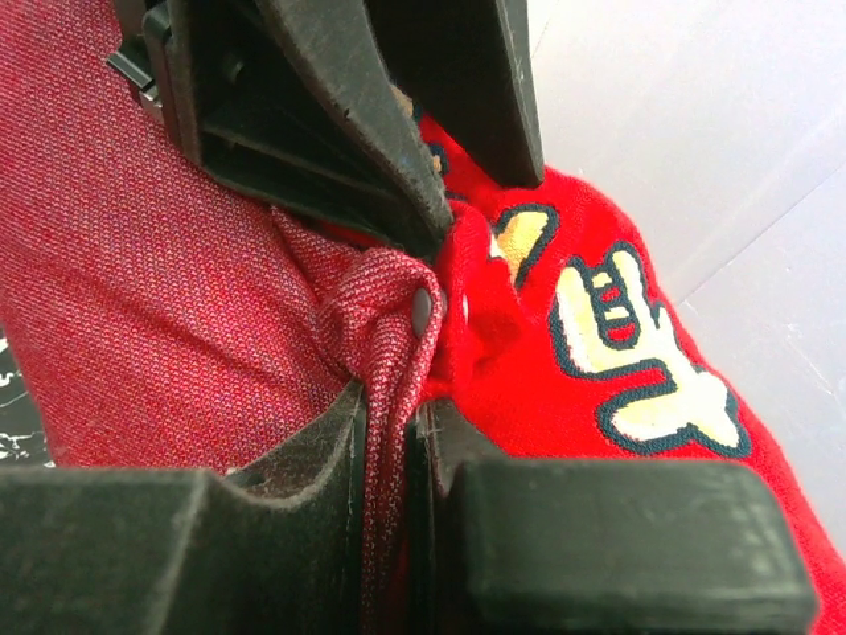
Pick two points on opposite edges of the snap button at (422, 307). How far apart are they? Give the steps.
True size ≈ 1.1 cm
Edges: (422, 289), (422, 335)
Size in pixels = 335 - 289 = 46 px
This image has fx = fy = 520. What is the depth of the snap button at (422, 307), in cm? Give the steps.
Depth = focal length · true size / size in pixels = 520 · 1.1 / 46 = 12.4 cm
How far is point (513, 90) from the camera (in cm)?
13.5
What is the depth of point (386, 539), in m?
0.10
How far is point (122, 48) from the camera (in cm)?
11.7
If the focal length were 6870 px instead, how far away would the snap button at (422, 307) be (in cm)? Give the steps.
Depth = focal length · true size / size in pixels = 6870 · 1.1 / 46 = 164.3 cm
